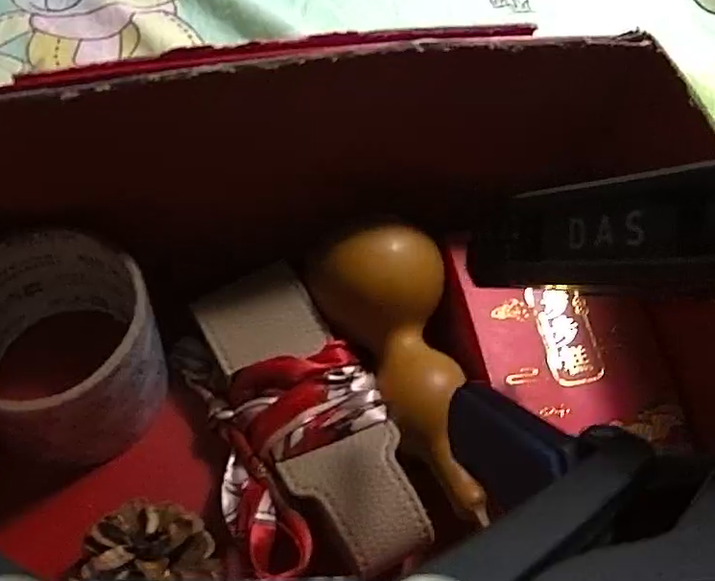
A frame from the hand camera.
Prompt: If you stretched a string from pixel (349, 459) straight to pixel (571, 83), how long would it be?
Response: Roughly 16.2 centimeters.

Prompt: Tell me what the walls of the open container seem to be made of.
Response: Cardboard

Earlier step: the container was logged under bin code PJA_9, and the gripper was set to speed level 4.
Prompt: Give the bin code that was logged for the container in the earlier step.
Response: Bin code PJA_9

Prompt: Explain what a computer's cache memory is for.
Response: Cache memory keeps recently or often used data close to the processor so it can be fetched faster.

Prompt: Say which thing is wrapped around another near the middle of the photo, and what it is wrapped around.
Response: A red, white and dark patterned scarf is wrapped around a beige leather-like item.

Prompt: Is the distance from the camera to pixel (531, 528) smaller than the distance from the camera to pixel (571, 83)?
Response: Yep.

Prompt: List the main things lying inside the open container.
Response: There is a tape roll, a pine cone, a beige item with a patterned scarf, a brown gourd, a dark blue object and a red packet with gold print.

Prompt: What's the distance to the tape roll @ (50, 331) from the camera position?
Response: Roughly 29.4 centimeters.

